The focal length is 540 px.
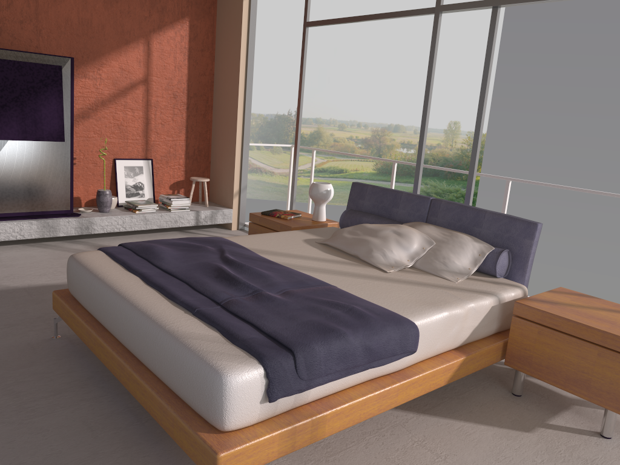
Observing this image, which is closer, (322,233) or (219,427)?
(219,427)

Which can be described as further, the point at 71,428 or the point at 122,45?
the point at 122,45

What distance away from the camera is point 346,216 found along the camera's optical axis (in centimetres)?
439

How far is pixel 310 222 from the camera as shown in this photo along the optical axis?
15.5 feet

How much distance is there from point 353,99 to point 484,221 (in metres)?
20.0

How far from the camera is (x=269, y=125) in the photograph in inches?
907

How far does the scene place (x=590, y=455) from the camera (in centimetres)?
258

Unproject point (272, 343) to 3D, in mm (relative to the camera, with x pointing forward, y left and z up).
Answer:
(2168, 150, -449)

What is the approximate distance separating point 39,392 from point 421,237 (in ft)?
7.95

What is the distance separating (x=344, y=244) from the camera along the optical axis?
3718 mm

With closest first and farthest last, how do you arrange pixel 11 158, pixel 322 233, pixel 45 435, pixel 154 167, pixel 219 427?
pixel 219 427, pixel 45 435, pixel 322 233, pixel 11 158, pixel 154 167

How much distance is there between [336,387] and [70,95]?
14.5ft

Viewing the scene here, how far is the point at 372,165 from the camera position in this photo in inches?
925

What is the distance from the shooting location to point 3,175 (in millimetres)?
5053

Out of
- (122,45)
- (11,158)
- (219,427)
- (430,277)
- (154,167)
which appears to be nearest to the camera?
(219,427)

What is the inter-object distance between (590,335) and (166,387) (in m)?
2.07

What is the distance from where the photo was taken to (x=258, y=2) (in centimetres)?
2198

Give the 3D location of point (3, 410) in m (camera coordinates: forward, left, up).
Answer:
(2.56, 1.46, -0.85)

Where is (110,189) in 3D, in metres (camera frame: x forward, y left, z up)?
(6.21, 2.31, 0.50)

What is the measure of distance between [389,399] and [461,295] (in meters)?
0.84

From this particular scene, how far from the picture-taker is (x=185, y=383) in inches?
82.9

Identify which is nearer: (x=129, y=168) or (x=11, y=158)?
(x=11, y=158)

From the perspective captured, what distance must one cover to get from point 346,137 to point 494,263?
20.3m
